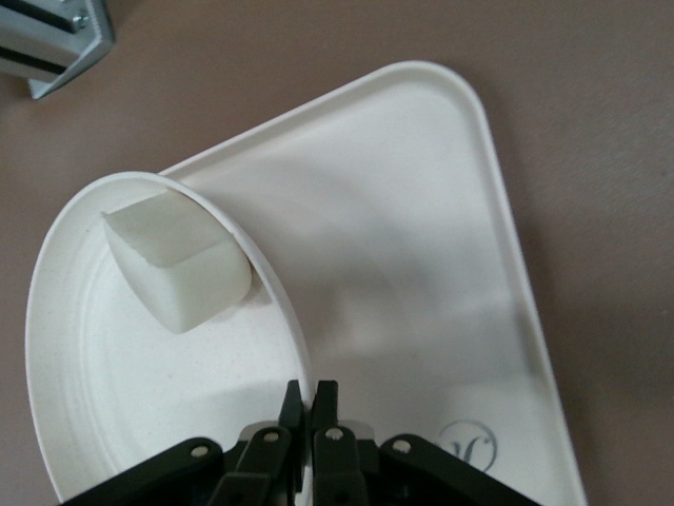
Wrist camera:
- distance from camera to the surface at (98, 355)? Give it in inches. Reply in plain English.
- The surface at (98, 355) is at a depth of 9.0 in.
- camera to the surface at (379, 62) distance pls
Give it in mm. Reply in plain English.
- In this image, the depth of the surface at (379, 62) is roughly 187 mm.
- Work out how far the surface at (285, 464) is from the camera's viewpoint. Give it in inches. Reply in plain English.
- Along the camera's viewing axis, the surface at (285, 464) is 4.2 in out.
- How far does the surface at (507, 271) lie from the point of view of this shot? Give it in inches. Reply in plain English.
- Looking through the camera, the surface at (507, 271) is about 6.6 in away.
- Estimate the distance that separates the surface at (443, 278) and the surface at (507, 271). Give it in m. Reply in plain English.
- The real-world distance between the surface at (443, 278) and the surface at (507, 271) is approximately 0.026 m.
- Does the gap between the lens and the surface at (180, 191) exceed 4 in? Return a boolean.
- true
